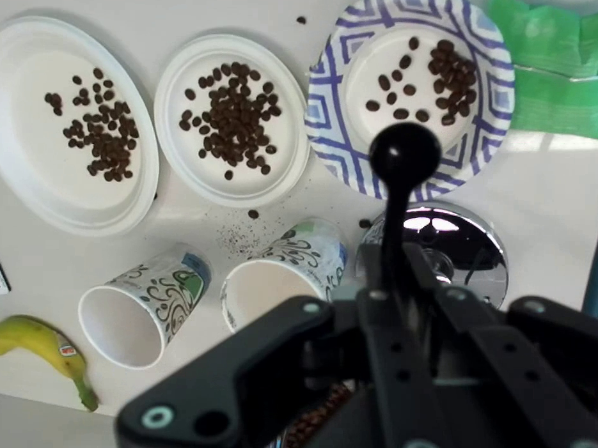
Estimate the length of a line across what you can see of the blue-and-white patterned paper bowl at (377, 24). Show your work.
Real span ≈ 14.1 cm
Edge pixels: (308, 100), (513, 100)
Apparent span = 513 - 308 = 205 px
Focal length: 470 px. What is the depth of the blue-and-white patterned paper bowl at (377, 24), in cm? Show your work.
Depth = focal length · real span / apparent span = 470 · 14.1 / 205 = 32.3 cm
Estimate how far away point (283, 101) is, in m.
0.394
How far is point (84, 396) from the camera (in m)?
0.631
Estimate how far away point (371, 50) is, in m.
0.355
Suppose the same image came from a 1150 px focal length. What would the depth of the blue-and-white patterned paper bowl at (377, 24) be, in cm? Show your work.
Depth = focal length · real span / apparent span = 1150 · 14.1 / 205 = 79.1 cm
